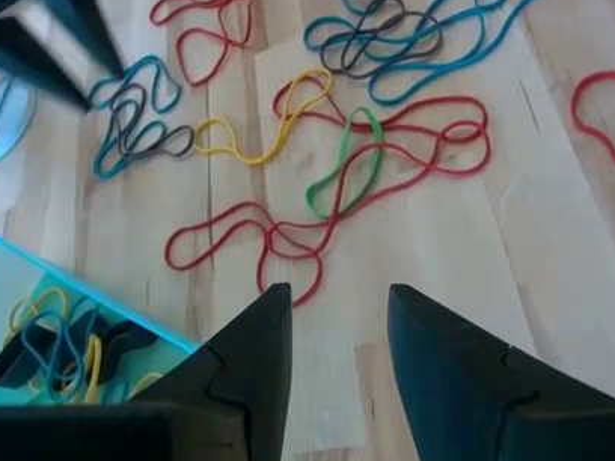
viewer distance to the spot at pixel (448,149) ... 27.7 cm.
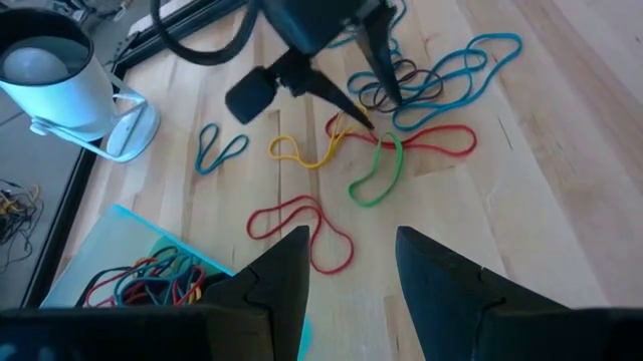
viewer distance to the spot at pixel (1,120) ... 346.1 cm.
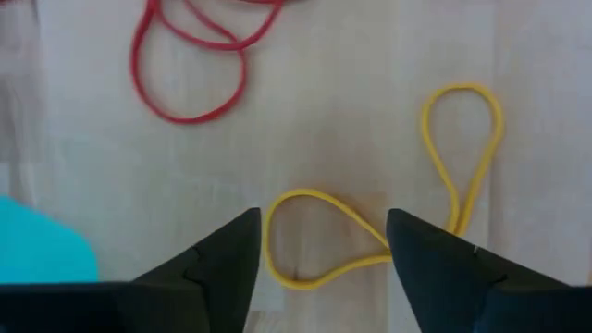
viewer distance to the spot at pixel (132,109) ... 11.3 cm.
